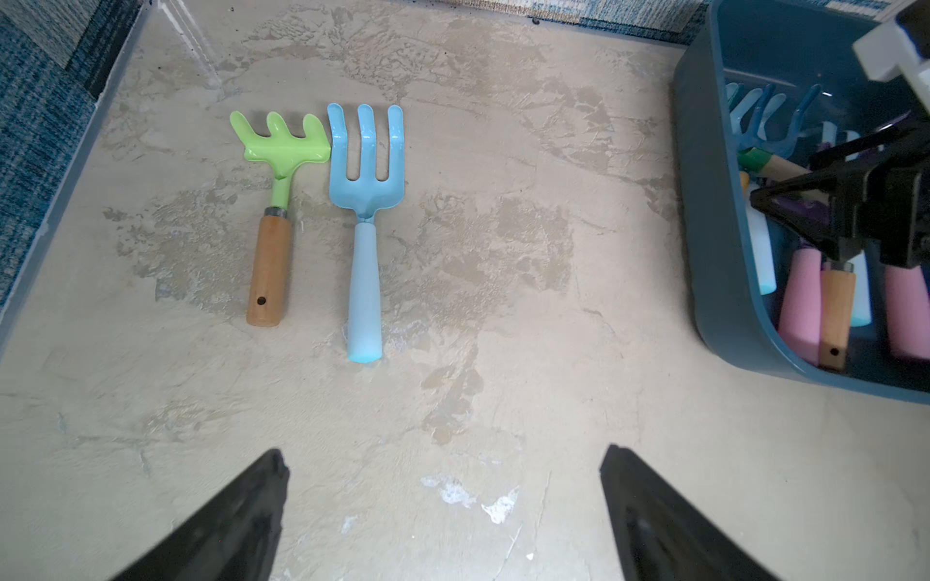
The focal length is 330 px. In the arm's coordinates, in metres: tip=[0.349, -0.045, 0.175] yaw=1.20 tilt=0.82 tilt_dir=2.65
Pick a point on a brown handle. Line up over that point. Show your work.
Brown handle: at (272, 249)
Where the gripper would land: (426, 429)
Gap right in the image ≈ -0.121 m
Gap up in the image ≈ 0.124 m
Image right, in the arm's axes = (cos(yaw), sin(yaw)) = (cos(1.20), sin(1.20)) = (0.362, 0.932)
Image up, in the arm's axes = (-sin(yaw), cos(yaw)) = (-0.932, 0.362)
Move = gap right * image right + gap up * image up = -0.121 * (0.362, 0.932) + 0.124 * (-0.932, 0.362) = (-0.159, -0.068) m
Target = tip + move = (0.349, -0.045) + (-0.159, -0.068) = (0.190, -0.113) m
Length of the move = sqrt((-0.159)^2 + (-0.068)^2) = 0.173 m
Lined up already (within 0.02 m)? 0.173 >= 0.02, so no
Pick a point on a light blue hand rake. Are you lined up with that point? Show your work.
Light blue hand rake: at (363, 194)
Where the gripper would land: (426, 429)
Gap right in the image ≈ -0.058 m
Gap up in the image ≈ 0.176 m
Image right, in the arm's axes = (cos(yaw), sin(yaw)) = (cos(1.20), sin(1.20)) = (0.362, 0.932)
Image up, in the arm's axes = (-sin(yaw), cos(yaw)) = (-0.932, 0.362)
Move = gap right * image right + gap up * image up = -0.058 * (0.362, 0.932) + 0.176 * (-0.932, 0.362) = (-0.185, 0.010) m
Target = tip + move = (0.349, -0.045) + (-0.185, 0.010) = (0.164, -0.035) m
Length of the move = sqrt((-0.185)^2 + 0.010^2) = 0.185 m
Lined up (within 0.02 m)? 0.185 >= 0.02, so no
